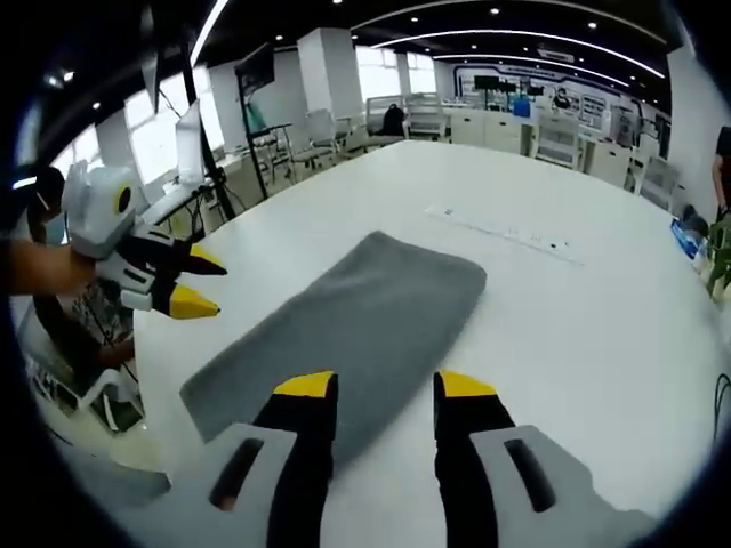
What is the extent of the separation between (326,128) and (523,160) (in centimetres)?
289.0

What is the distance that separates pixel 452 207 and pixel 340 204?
0.777 feet

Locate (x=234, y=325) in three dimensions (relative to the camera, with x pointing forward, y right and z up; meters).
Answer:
(0.279, -0.195, -0.080)

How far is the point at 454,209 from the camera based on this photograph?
0.44 metres

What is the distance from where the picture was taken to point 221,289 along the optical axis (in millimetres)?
342

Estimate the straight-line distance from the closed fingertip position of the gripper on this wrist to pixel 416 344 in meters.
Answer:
0.11

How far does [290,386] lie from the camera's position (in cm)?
8.8

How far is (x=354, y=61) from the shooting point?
3195 millimetres

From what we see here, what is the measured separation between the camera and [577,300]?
0.765 ft

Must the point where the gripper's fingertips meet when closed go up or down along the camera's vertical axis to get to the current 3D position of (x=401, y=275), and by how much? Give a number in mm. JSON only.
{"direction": "up", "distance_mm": 44}

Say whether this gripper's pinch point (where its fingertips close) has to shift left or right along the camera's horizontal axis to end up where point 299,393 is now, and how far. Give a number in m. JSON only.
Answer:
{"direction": "left", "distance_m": 0.043}

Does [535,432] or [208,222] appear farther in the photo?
[208,222]

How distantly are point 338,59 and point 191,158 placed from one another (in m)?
4.05

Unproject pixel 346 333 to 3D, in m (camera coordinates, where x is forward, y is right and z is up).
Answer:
(0.249, -0.034, -0.072)

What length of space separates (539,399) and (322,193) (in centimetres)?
60.0

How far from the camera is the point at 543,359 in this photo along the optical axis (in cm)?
19.1

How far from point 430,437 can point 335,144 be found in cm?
328.4

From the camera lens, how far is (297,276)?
1.120 ft

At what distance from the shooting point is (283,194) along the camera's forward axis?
0.64m

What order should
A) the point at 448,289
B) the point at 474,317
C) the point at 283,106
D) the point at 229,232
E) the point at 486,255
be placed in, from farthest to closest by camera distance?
the point at 283,106 → the point at 229,232 → the point at 486,255 → the point at 448,289 → the point at 474,317

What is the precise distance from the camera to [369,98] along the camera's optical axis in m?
2.40

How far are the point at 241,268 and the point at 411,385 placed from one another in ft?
1.12

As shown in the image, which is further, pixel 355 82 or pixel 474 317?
pixel 355 82

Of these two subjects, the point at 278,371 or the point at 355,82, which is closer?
the point at 278,371

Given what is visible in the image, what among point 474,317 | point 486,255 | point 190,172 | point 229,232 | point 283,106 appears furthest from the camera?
point 283,106

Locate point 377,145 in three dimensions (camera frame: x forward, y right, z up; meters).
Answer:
(2.237, -0.010, 1.225)

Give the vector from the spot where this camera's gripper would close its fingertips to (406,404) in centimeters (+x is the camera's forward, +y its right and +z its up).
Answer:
(5.9, 1.3, -6.6)
